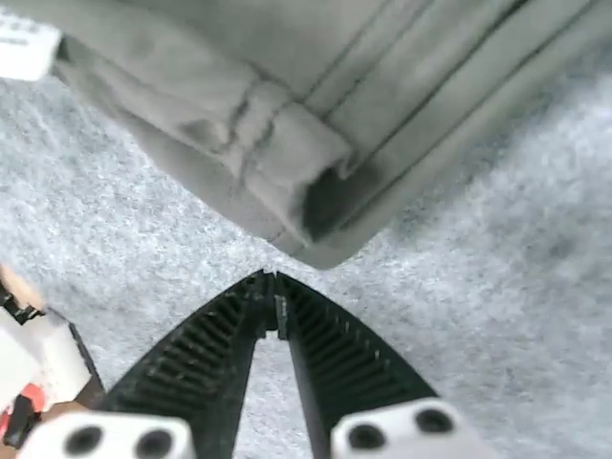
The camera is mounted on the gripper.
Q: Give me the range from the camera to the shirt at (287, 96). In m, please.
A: 0.120 meters, roughly.
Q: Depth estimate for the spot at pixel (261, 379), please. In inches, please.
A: It's 8.3 inches away.
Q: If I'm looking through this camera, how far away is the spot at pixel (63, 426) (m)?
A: I'd estimate 0.074 meters.
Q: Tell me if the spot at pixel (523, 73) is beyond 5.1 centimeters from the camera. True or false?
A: True
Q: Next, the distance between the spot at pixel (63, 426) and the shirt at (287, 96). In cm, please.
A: About 9.1 centimeters, straight-line.
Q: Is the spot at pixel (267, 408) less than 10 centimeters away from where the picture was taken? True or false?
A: False
